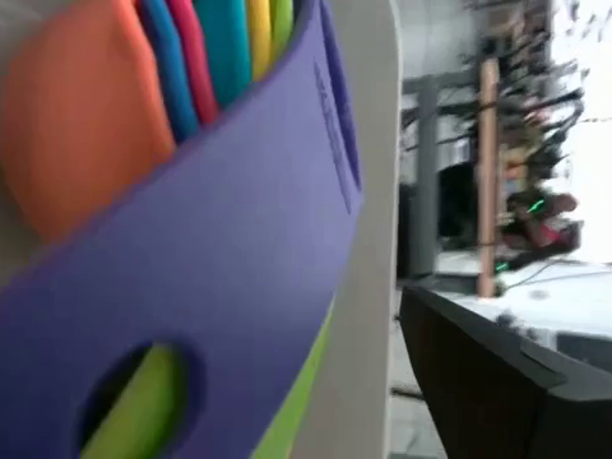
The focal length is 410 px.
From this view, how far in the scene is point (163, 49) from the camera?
0.218ft

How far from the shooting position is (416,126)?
2169mm

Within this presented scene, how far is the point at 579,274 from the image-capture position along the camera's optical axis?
8.030ft

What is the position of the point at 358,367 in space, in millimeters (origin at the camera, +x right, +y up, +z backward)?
(21, -55, -164)

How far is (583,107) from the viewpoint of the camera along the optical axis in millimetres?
2549

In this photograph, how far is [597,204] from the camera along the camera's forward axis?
244.8cm

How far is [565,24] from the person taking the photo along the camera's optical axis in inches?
105.21

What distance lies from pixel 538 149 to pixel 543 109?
23.2 cm

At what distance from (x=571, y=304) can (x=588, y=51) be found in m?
1.513

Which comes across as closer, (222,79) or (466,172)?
(222,79)

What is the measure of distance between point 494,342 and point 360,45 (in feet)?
0.335

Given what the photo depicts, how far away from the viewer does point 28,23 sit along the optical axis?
10.3cm

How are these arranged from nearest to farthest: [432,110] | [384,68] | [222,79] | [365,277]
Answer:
1. [222,79]
2. [384,68]
3. [365,277]
4. [432,110]

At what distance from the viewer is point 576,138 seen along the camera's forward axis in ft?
8.279

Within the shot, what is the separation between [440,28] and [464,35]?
0.188 m

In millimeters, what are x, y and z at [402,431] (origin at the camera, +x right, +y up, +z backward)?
(758, -1608, -3309)

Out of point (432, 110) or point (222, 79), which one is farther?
point (432, 110)
